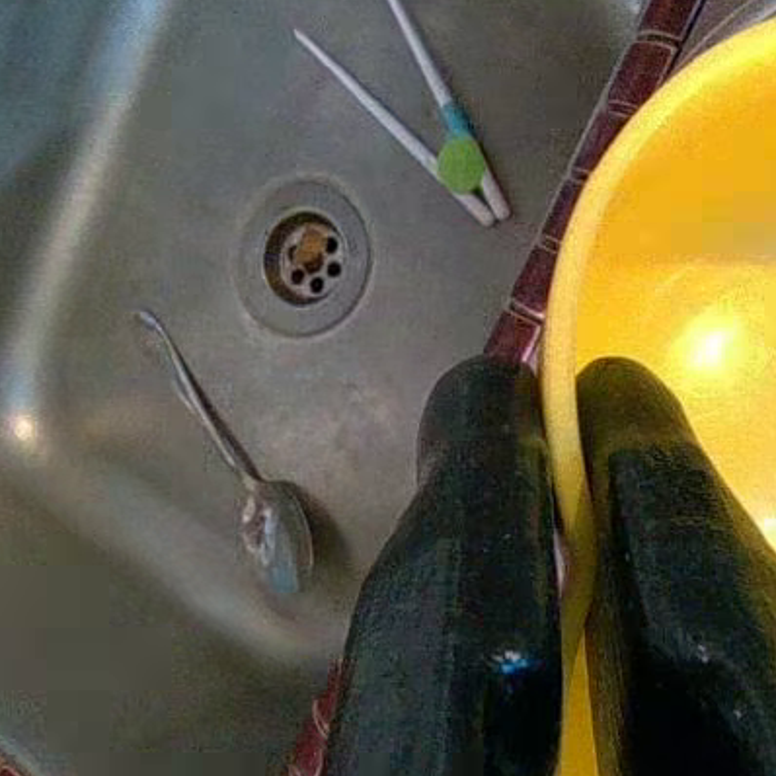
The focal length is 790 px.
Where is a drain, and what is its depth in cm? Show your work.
Location: (303, 264)
Opposite edges: (304, 180), (304, 334)
Apparent size = 334 - 180 = 154 px
Real size ≈ 8.3 cm
Depth = focal length × real size / apparent size = 790 × 8.3 / 154 = 42.6 cm
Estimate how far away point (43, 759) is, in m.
0.292
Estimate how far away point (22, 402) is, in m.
0.444
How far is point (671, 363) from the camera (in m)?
0.131
